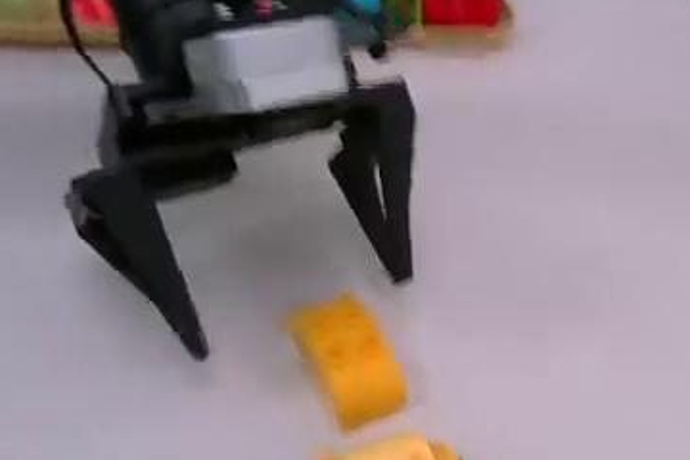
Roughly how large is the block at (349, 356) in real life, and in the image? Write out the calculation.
Physical size ≈ 5.9 cm
Opposite edges: (322, 302), (380, 419)
Size in the image = √((380 − 322)² + (419 − 302)²) = 131 px
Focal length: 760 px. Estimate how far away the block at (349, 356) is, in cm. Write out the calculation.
Distance = focal length × physical size ÷ size in the image = 760 × 5.9 ÷ 131 = 34.2 cm
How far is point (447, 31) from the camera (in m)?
0.510
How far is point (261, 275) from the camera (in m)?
0.368
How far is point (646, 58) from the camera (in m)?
0.574
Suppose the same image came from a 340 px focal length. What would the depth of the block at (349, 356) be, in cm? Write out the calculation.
Distance = focal length × physical size ÷ size in the image = 340 × 5.9 ÷ 131 = 15.3 cm
